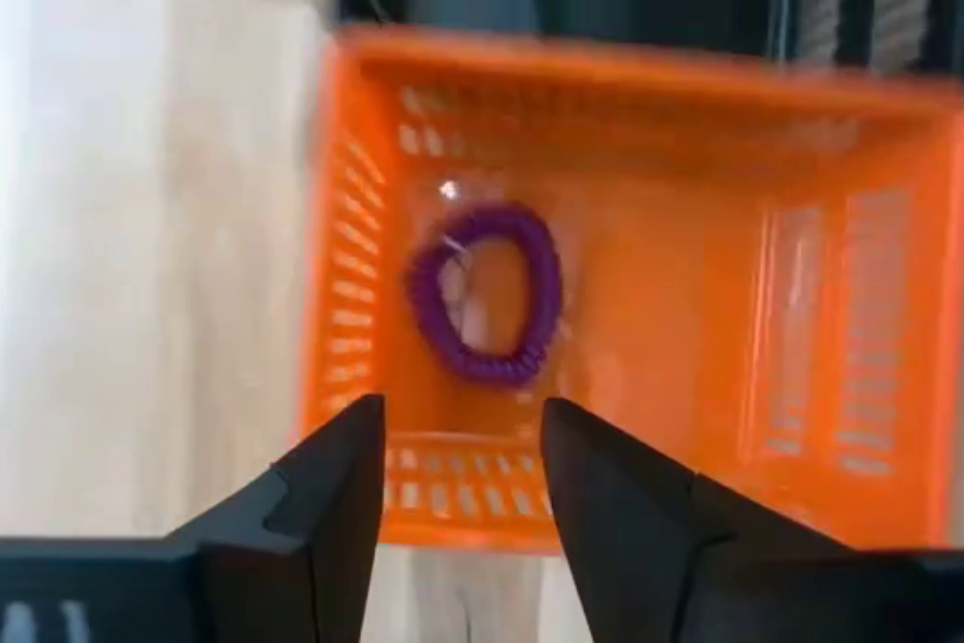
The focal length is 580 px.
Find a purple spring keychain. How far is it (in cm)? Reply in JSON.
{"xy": [507, 222], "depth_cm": 18.4}
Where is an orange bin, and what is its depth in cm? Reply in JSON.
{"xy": [745, 188], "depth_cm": 19.1}
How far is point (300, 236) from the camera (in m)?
0.201
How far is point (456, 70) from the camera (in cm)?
13.9
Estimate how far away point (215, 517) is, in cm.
6.2
